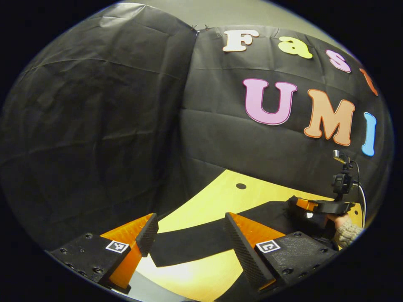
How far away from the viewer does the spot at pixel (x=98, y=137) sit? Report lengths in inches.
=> 15.6 in
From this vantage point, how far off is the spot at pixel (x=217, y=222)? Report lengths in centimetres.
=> 34.3 cm
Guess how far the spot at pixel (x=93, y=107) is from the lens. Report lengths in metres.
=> 0.350 m
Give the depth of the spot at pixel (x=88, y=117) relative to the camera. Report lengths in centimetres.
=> 34.4 cm
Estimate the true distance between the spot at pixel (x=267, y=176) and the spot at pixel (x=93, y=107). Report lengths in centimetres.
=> 91.7 cm
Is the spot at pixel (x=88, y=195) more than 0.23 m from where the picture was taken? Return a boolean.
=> true
